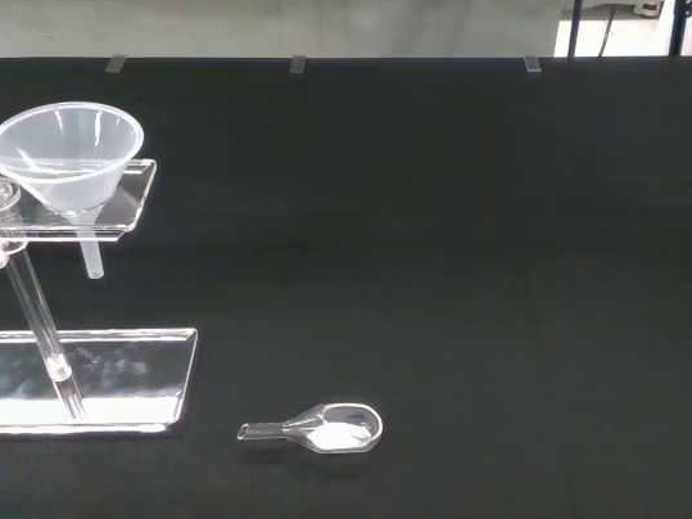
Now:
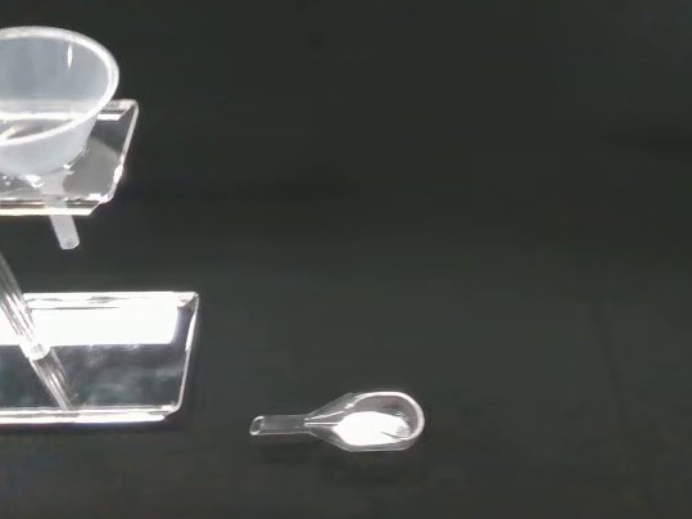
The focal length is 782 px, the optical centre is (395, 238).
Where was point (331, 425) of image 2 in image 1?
[305, 431]
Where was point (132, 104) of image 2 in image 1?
[152, 162]
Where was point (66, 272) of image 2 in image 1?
[89, 314]
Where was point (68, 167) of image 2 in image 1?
[99, 207]
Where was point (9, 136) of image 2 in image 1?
[55, 178]
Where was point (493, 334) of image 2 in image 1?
[448, 363]
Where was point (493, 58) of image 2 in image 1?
[460, 142]
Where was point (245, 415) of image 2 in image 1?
[234, 426]
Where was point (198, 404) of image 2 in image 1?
[195, 416]
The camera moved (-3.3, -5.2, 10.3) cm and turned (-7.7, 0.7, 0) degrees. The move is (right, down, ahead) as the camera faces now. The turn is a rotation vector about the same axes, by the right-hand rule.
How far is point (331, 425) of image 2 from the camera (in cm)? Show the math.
Same point in image 1: (305, 431)
Lens distortion: small
Without the rotation = (305, 431) rotated by (7.7, -0.7, 0) degrees = (298, 323)
Parallax in y = 323 - 425 = -102 px
Pixels from centre = 323 - 238 = 85 px
Depth = (focal length * move down - pixels from centre * move ahead) / parallax = (782 * (-5.2) - 85 * 10.3) / (-102) = (-4066.4 - 875.5) / (-102) = -4941.9 / (-102) = 48.4 cm
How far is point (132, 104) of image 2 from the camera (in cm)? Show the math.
Same point in image 1: (152, 162)
Lens distortion: small
Without the rotation = (152, 162) rotated by (7.7, -0.7, 0) degrees = (136, 53)
Parallax in y = 53 - 104 = -51 px
Pixels from centre = 53 - 238 = -185 px
Depth = (focal length * move down - pixels from centre * move ahead) / parallax = (782 * (-5.2) - (-185) * 10.3) / (-51) = (-4066.4 - (-1905.5)) / (-51) = -2160.9 / (-51) = 42.4 cm
